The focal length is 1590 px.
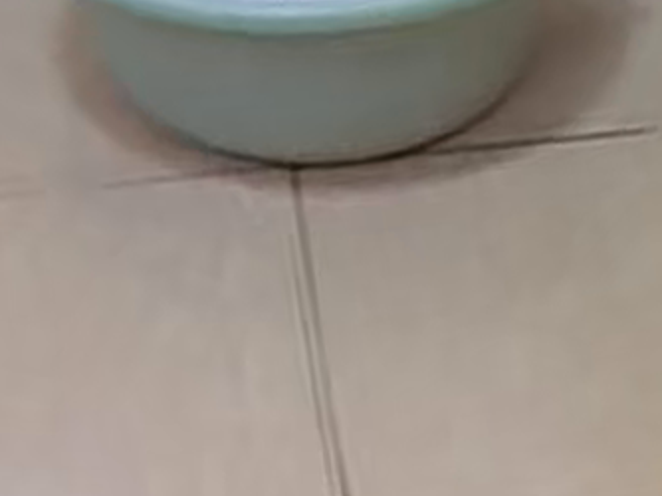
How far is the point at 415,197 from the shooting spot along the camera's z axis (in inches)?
39.71

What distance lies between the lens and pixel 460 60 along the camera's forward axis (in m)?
0.948

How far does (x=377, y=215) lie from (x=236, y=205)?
0.289 ft

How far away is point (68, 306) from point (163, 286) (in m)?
0.055

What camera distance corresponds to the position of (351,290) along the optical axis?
3.040 ft

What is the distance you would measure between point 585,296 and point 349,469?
0.190 meters

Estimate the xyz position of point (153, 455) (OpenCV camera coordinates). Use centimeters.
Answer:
(-9.1, 10.6, 83.0)

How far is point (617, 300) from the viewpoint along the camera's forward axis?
90.5 centimetres

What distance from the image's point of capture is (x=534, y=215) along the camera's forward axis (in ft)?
3.202

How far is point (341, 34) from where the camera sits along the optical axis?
0.913 m

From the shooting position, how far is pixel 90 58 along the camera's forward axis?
1.004 meters

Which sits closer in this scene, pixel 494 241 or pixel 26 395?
pixel 26 395

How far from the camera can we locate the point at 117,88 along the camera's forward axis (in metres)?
1.005

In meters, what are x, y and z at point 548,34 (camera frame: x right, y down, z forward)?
(0.147, -0.144, 1.067)

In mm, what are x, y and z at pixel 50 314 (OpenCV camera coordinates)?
(-160, 37, 920)

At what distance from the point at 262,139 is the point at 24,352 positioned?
207mm

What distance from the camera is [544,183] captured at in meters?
1.010

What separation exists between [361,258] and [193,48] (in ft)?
0.525

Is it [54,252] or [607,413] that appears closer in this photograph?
[607,413]

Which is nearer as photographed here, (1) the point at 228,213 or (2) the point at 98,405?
(2) the point at 98,405

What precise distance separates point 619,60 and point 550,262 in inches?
8.62
